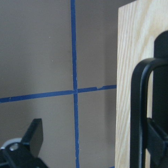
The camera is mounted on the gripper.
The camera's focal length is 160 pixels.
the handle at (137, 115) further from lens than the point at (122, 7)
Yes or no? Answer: No
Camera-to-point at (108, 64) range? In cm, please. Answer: 39.0 centimetres
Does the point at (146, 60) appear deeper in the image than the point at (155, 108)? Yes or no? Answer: No
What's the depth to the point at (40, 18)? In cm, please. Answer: 31.7 centimetres
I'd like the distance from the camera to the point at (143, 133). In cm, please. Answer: 13.3 centimetres
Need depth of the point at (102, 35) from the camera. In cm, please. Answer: 37.0 centimetres
